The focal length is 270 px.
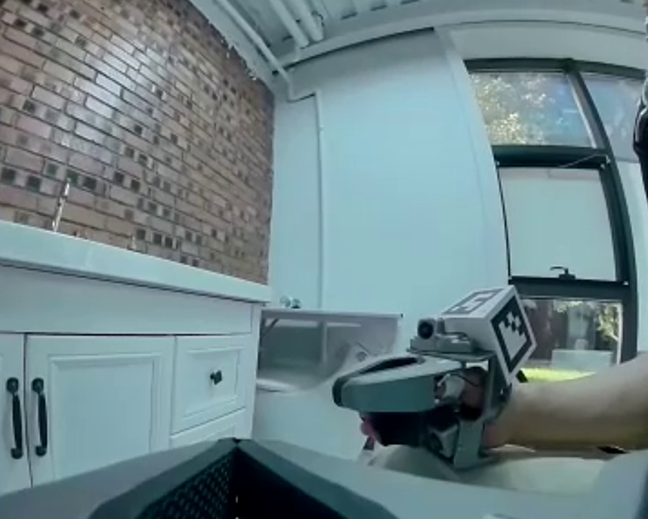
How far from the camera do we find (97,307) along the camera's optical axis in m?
0.335

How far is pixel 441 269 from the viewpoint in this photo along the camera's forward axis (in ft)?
4.992

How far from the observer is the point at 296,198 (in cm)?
189.9

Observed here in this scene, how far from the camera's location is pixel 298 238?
182.8cm

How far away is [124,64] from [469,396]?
1445 millimetres

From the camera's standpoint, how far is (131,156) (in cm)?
88.0

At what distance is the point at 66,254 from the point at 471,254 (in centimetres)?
166.7

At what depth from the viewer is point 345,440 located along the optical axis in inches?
39.05

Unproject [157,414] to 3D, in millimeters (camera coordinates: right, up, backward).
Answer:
(-319, -308, -416)

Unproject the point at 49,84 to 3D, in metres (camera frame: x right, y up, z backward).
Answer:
(-0.814, 0.644, -0.553)

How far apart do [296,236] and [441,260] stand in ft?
2.892

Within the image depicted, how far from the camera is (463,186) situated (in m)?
1.581

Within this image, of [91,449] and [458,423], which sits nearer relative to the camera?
[458,423]

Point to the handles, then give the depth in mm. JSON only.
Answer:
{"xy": [40, 418], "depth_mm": 199}

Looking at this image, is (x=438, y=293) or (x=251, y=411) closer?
(x=251, y=411)

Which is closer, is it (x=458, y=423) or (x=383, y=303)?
(x=458, y=423)

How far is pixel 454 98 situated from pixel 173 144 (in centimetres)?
168.6

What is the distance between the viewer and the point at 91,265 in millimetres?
301
